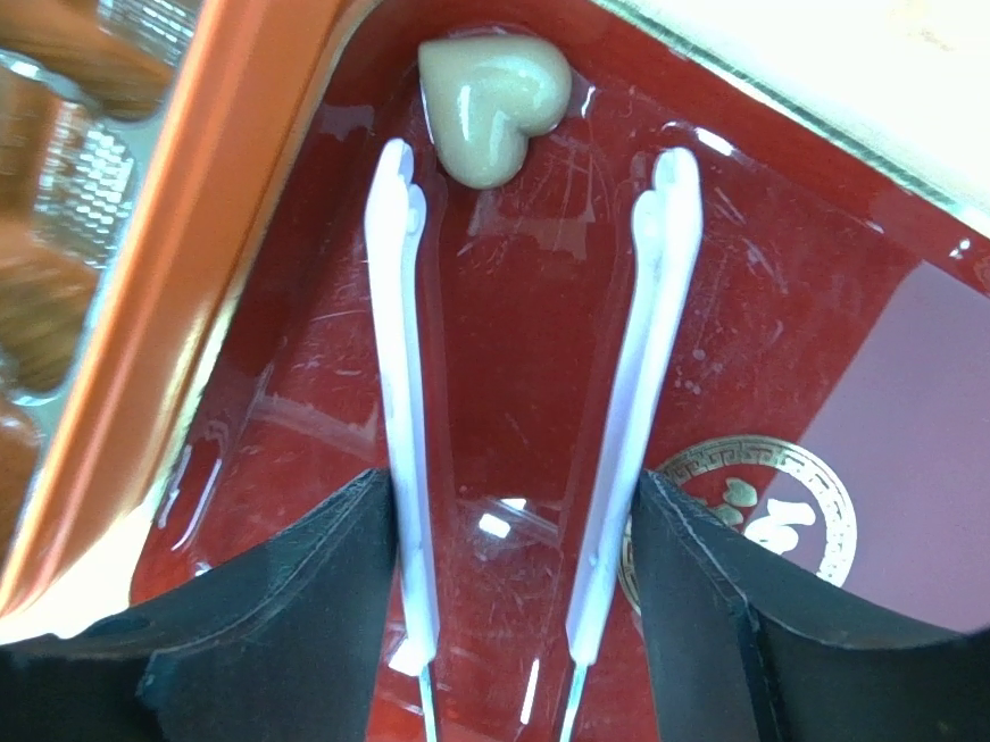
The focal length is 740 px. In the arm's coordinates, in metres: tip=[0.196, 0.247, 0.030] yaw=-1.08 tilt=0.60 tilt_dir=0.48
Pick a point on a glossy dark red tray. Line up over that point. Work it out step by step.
Glossy dark red tray: pixel (970, 418)
Spot straight below the gripper: (511, 464)
Gap right in the image ≈ 0.101 m
Gap up in the image ≈ 0.011 m
Image right, in the arm's axes = (cos(yaw), sin(yaw)) = (cos(-1.08), sin(-1.08)) = (0.471, -0.882)
Image up, in the arm's axes = (-sin(yaw), cos(yaw)) = (0.882, 0.471)
Move = gap right * image right + gap up * image up = 0.101 * (0.471, -0.882) + 0.011 * (0.882, 0.471) = (0.057, -0.084) m
Goal = tip + move = (0.196, 0.247) + (0.057, -0.084) = (0.253, 0.163) m
Distance to move = sqrt(0.057^2 + (-0.084)^2) = 0.102 m
Already lined up (within 0.02 m)? 0.102 >= 0.02, so no
